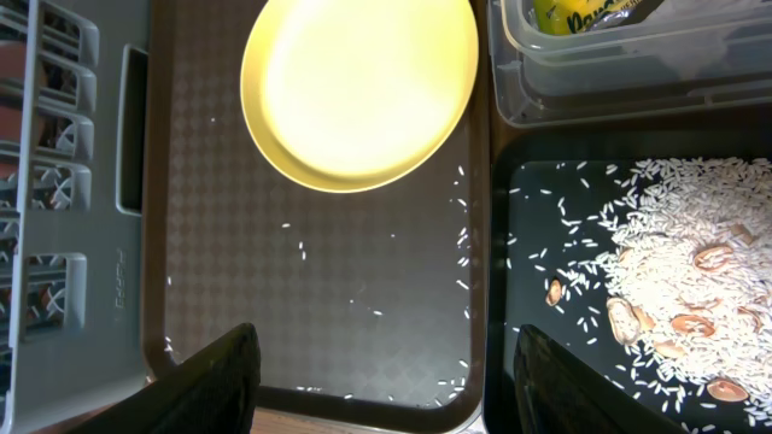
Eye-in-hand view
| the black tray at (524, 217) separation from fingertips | 191 mm |
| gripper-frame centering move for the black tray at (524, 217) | 92 mm to the right and 37 mm down |
